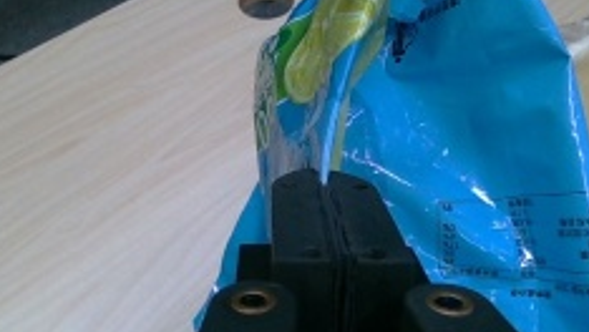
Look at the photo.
Comparing how far point column 36, row 3 and point column 99, row 212 are from the camera, the nearer is point column 99, row 212.
Comparing how far point column 64, row 23 and point column 220, row 94 are from the camera, the nearer is point column 220, row 94.
Comparing how far point column 18, row 287 and point column 215, row 86 are from the camera, the nearer is point column 18, row 287.
Relative to the camera, point column 162, row 23 sits at a depth of 18.8 inches.
Point column 99, row 212 lies at a distance from point column 36, row 3 of about 53.0 inches.
Measured point to point, point column 18, row 287 and point column 215, row 86 are 8.1 inches apart.
